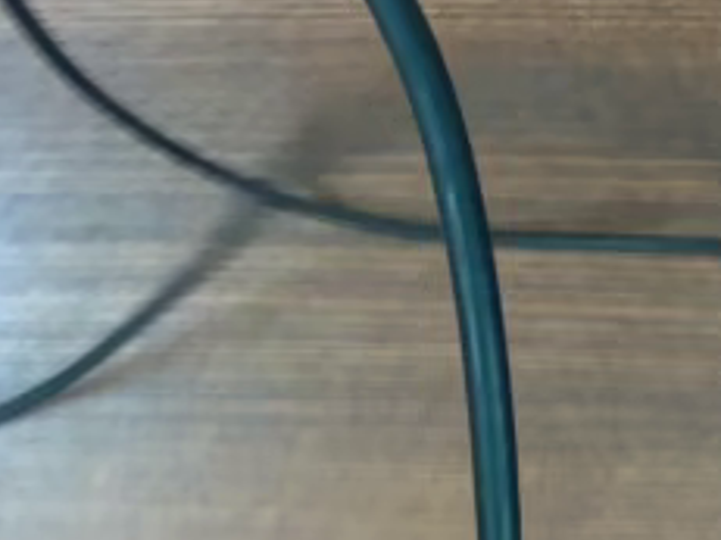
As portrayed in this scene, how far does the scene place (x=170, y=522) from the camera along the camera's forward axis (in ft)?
0.883

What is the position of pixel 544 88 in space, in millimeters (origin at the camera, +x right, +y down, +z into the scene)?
(47, -46, 258)

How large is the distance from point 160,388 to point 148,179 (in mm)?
54

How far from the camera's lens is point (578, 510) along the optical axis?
0.832ft

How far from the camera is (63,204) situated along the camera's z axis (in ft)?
0.902

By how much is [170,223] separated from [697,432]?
14.6 cm

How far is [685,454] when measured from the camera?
0.821 feet

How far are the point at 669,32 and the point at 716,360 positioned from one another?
0.084 metres

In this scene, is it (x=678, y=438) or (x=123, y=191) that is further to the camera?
(x=123, y=191)

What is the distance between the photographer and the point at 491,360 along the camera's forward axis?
0.302 feet

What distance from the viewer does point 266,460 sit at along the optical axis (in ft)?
0.872

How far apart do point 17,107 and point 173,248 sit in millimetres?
53

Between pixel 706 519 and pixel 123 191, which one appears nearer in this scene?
pixel 706 519

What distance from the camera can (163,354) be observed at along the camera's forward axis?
10.64 inches

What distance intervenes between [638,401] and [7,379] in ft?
0.536

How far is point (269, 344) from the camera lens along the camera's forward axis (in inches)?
10.49

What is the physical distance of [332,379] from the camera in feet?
0.866

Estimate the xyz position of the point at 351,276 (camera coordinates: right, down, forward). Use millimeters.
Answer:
(-1, 2, 264)

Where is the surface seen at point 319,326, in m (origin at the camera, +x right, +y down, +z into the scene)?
(-0.009, 0.015, 0.265)

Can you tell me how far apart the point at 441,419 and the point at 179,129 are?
10.0 cm
